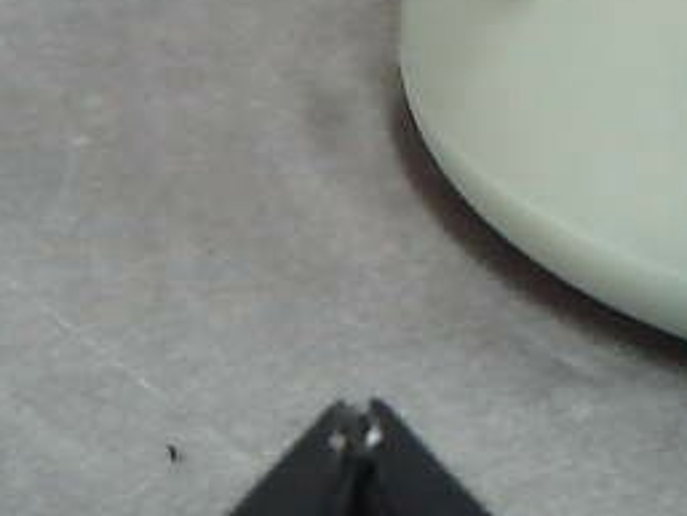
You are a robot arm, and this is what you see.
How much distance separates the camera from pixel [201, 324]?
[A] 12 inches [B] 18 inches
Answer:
A
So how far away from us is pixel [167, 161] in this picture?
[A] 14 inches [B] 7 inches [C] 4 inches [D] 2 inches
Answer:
A
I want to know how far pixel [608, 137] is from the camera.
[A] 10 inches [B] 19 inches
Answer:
A
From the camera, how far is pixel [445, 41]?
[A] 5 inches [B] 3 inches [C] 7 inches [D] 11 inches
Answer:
D
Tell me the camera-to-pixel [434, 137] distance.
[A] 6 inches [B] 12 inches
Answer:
B
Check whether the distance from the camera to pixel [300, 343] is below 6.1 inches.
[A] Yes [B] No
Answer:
B
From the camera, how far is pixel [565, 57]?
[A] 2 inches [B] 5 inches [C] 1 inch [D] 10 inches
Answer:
D
